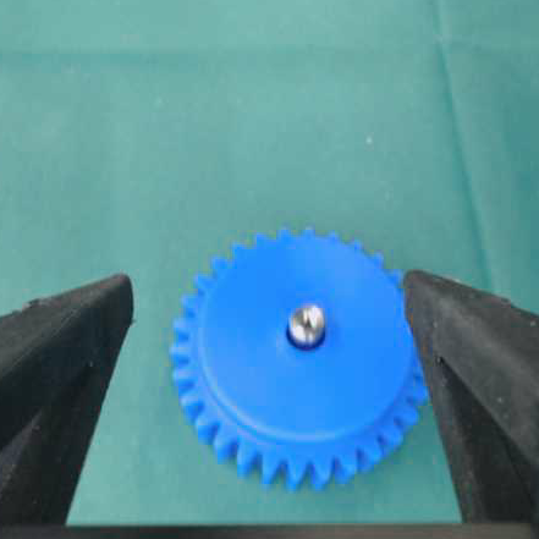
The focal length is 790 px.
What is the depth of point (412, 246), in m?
0.34
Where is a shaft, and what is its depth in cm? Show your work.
Position in the image: (306, 319)
Edge pixels: (302, 348), (312, 304)
Apparent size = √((312 - 302)² + (348 - 304)²) = 45 px
True size ≈ 1.5 cm
Distance from the camera = focal length · true size / apparent size = 790 · 1.5 / 45 = 26.3 cm
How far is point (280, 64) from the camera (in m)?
0.38
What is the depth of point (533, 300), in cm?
32.6
